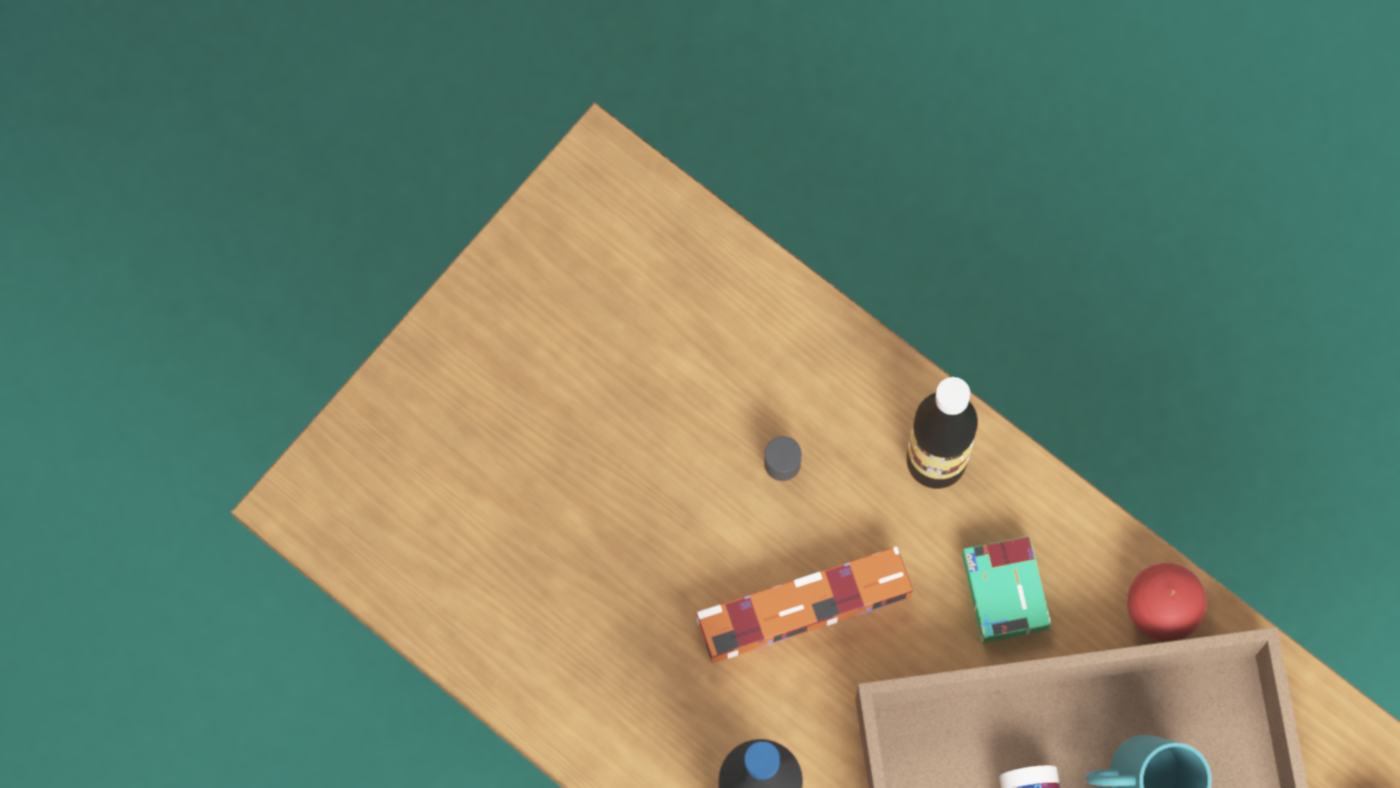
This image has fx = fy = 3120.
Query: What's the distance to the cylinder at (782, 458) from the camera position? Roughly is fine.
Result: Approximately 10 feet.
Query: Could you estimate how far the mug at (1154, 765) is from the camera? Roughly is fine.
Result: Maybe 10 feet.
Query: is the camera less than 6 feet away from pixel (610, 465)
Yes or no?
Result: No
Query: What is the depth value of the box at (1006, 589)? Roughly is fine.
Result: It's 10 feet away.
